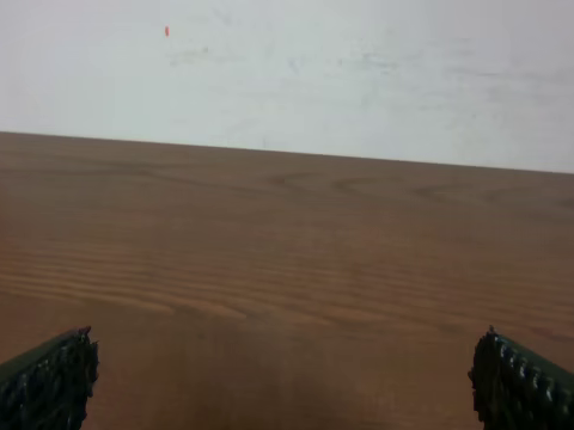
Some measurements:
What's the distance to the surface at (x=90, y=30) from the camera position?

546 mm

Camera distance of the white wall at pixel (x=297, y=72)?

560 mm

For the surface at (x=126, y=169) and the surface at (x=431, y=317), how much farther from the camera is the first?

205 mm

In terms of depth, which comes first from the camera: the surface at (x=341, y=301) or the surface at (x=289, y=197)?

the surface at (x=341, y=301)

